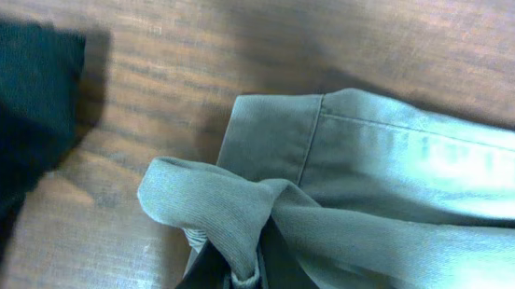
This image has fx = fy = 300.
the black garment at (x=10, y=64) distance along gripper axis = 0.036 metres
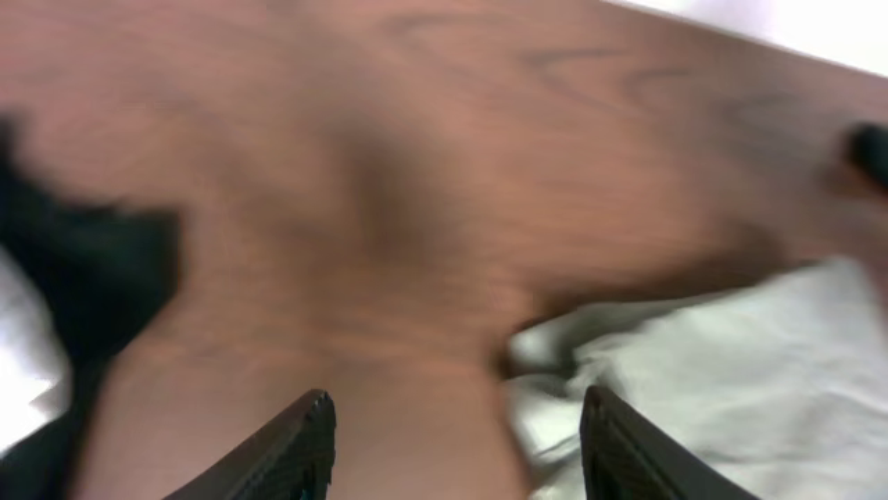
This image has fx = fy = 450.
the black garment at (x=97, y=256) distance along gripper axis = 0.112 metres
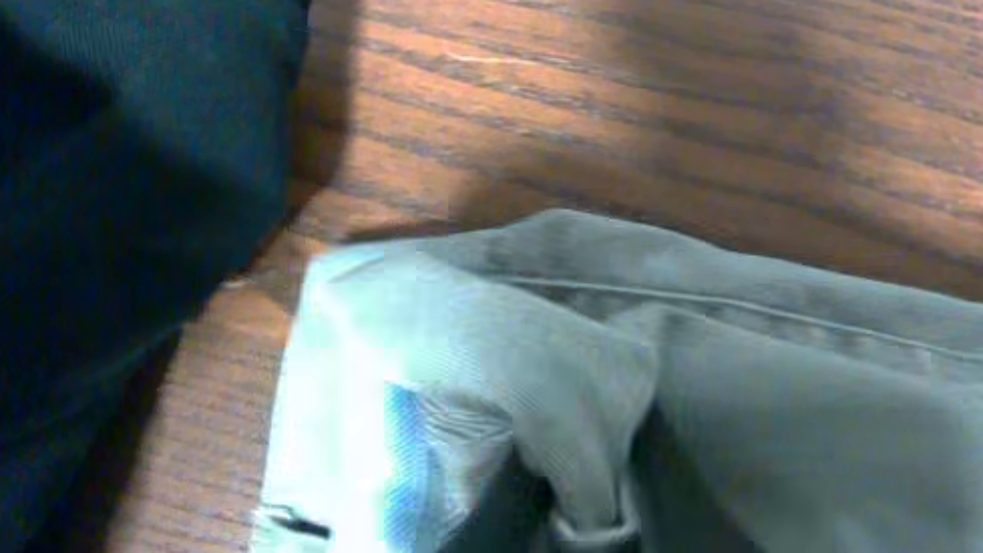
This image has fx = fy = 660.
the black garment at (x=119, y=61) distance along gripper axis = 0.035 metres
